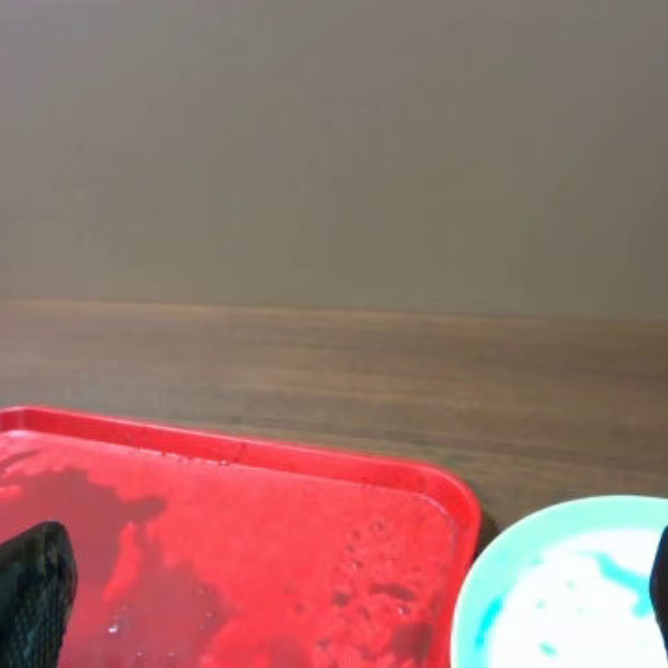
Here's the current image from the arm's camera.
required lateral move for the tray seen at x=277, y=555:
left
the plate seen at x=552, y=605 L-R distance from jaws:
right by 89 mm
the tray seen at x=277, y=555 depth estimate:
337 mm
